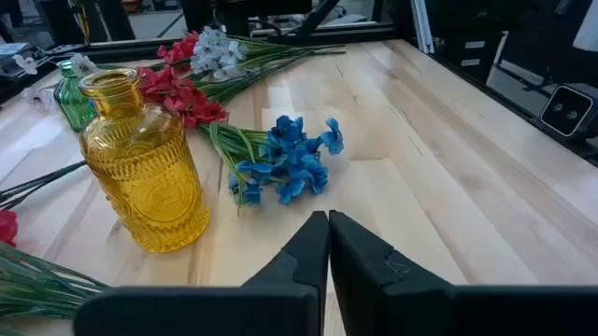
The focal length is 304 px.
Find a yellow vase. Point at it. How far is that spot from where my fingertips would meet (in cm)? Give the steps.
Where the fingertips would meet: at (329, 223), depth ~ 11.0 cm
Yellow vase: at (145, 168), depth ~ 19.2 cm
Ahead = object depth - fingertip depth = 19.2 - 11.0 = 8.2 cm
Right of the fingertips ~ -11.0 cm
Down from the fingertips ~ -2.1 cm
Distance = sqrt(ahead**2 + right**2 + down**2) = sqrt(8.2**2 + (-11.0)**2 + (-2.1)**2) = 13.9 cm
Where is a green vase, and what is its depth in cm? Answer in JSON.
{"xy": [69, 93], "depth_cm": 37.3}
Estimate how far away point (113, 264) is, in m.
0.23
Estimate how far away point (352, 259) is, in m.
0.07
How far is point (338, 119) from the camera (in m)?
0.39
